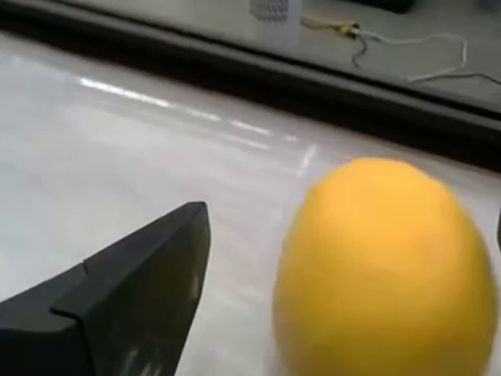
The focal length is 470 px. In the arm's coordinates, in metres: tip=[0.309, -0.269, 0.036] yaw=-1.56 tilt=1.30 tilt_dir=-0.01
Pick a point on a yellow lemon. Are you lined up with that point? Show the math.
Yellow lemon: at (381, 279)
Spot straight below the gripper: (358, 222)
Offset right in the picture ≈ 0.004 m
Offset up in the picture ≈ -0.015 m
Picture right, in the arm's axes = (cos(yaw), sin(yaw)) = (cos(-1.56), sin(-1.56)) = (0.011, -1.000)
Picture up, in the arm's axes = (-sin(yaw), cos(yaw)) = (1.000, 0.011)
Move = offset right * picture right + offset up * picture up = 0.004 * (0.011, -1.000) + (-0.015) * (1.000, 0.011) = (-0.015, -0.004) m
Goal = tip + move = (0.309, -0.269) + (-0.015, -0.004) = (0.294, -0.273) m
Distance to move = sqrt((-0.015)^2 + (-0.004)^2) = 0.016 m
Lined up (within 0.02 m)? 0.016 < 0.02, so yes
